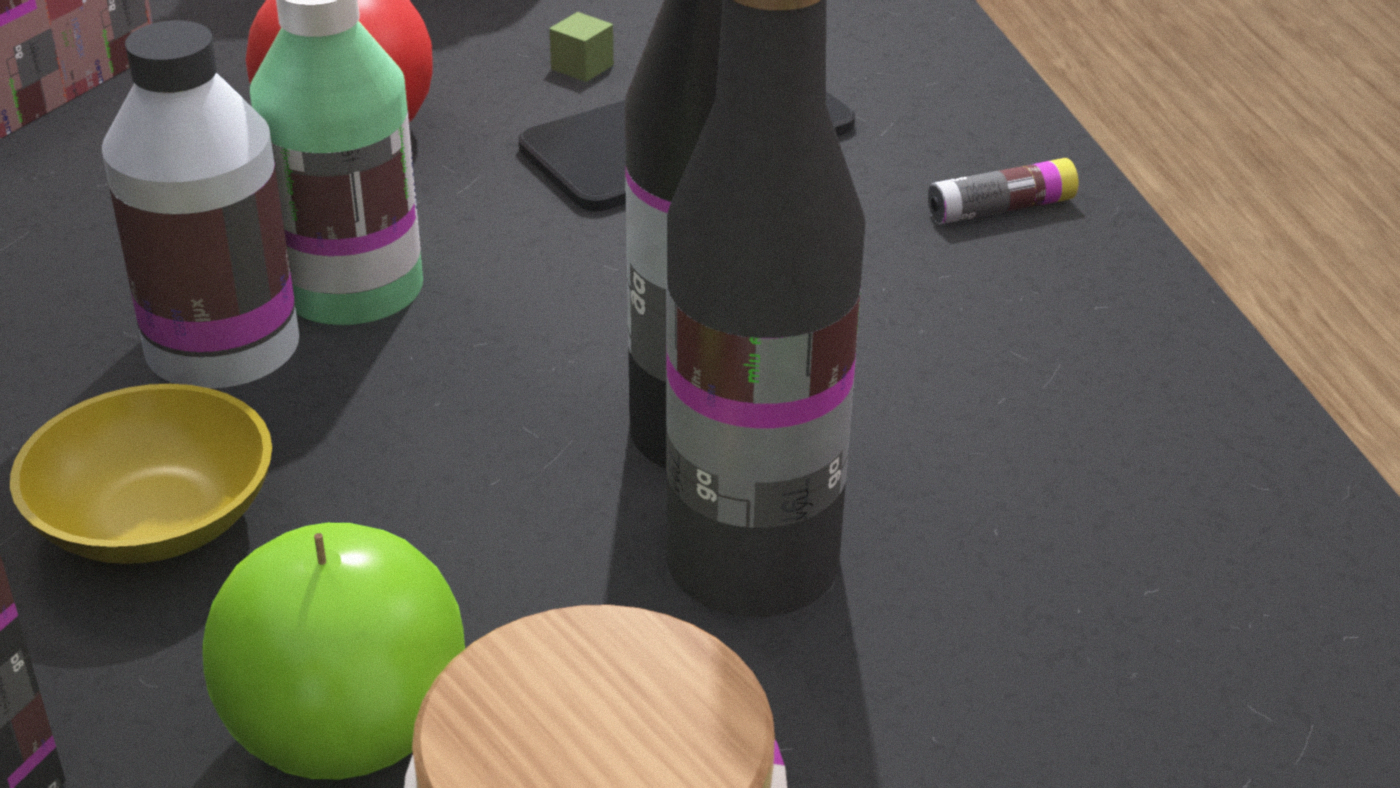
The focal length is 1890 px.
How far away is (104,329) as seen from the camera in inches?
29.83

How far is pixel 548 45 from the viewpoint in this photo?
0.956 meters

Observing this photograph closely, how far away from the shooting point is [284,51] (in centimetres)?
70.7

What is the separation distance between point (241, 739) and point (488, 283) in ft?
0.928

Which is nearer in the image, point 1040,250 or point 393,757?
point 393,757

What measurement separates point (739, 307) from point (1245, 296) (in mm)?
1628

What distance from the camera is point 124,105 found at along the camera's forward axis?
0.681 m

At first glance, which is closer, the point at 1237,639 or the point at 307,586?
the point at 307,586

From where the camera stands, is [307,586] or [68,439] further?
[68,439]

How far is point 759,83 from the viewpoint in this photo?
52.7 cm

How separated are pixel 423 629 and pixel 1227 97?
81.87 inches

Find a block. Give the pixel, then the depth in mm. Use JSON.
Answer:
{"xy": [581, 46], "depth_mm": 915}

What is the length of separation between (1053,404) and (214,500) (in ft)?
1.031

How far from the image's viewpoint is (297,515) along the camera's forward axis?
0.670m

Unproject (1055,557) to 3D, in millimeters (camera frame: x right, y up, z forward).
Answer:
(123, -57, 657)

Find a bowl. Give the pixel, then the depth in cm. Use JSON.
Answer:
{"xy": [142, 472], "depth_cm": 68.2}

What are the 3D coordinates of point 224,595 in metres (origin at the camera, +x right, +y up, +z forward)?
(-0.139, -0.059, 0.552)

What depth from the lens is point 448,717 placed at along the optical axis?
0.430m

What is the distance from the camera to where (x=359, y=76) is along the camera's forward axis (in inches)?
27.93
